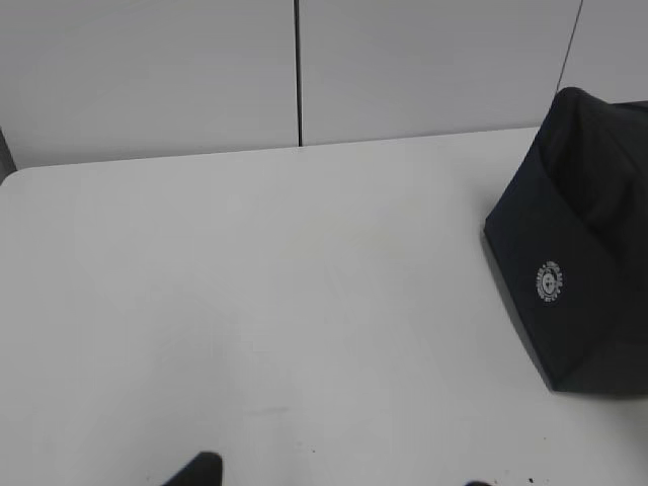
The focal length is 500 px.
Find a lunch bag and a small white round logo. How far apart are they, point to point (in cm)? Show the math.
Lunch bag: at (587, 253), depth ≈ 37.6 cm
Small white round logo: at (549, 282), depth ≈ 41.7 cm
Gap in the image plane ≈ 2.8 cm
Depth gap = 41.7 - 37.6 = 4.1 cm
Distance = √(gap in the image plane² + depth gap²) = √(2.8² + 4.1²) = 5.0 cm
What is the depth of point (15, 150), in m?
0.65
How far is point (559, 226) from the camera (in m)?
0.41
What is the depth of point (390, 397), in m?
0.41
